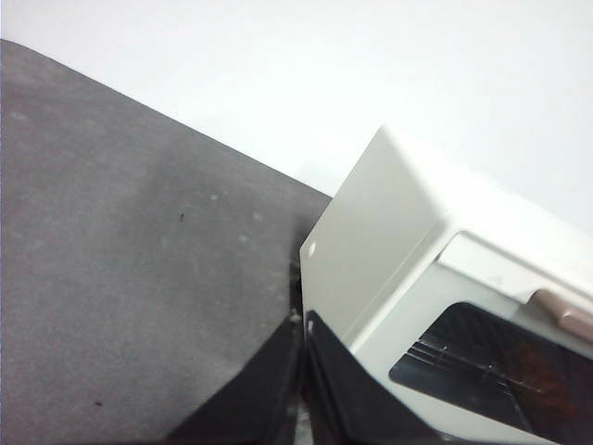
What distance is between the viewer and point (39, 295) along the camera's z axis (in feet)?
1.038

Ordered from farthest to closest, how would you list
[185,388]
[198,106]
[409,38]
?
1. [198,106]
2. [409,38]
3. [185,388]

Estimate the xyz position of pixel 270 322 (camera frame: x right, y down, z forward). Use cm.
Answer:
(-3.4, 10.0, 42.5)

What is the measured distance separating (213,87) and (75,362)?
0.525m

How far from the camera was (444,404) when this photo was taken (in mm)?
343

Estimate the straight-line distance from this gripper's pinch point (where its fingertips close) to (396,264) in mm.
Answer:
170

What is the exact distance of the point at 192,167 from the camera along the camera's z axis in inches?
24.35

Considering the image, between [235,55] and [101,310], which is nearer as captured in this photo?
[101,310]

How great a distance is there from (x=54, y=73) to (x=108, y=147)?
206mm

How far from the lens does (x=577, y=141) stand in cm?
74.9

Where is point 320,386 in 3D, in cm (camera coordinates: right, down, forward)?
(0.3, 3.1, 8.1)

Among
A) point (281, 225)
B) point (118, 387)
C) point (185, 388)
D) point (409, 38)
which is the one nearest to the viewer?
point (118, 387)

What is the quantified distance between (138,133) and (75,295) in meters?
0.348

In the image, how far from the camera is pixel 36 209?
388 mm

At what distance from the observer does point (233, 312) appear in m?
0.408

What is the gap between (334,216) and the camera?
17.50 inches

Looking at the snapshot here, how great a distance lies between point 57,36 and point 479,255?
2.302ft

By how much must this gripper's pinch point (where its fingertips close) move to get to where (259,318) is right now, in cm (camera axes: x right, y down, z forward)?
(-4.4, 6.9, 28.9)

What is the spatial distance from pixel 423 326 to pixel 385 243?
6.5 centimetres

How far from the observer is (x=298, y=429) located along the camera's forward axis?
1.104 ft

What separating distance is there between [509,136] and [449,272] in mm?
575

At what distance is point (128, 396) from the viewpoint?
11.35 inches

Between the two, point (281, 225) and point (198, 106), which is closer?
point (281, 225)

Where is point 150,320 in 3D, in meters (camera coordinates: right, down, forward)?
(-0.127, 0.081, 0.351)

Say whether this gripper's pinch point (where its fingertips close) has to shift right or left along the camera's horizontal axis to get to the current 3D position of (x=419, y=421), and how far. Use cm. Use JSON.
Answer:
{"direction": "right", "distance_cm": 1.9}

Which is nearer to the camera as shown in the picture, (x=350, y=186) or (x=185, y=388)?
(x=185, y=388)

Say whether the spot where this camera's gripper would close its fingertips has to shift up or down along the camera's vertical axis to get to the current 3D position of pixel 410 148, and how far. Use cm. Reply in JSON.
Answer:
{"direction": "up", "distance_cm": 9.3}
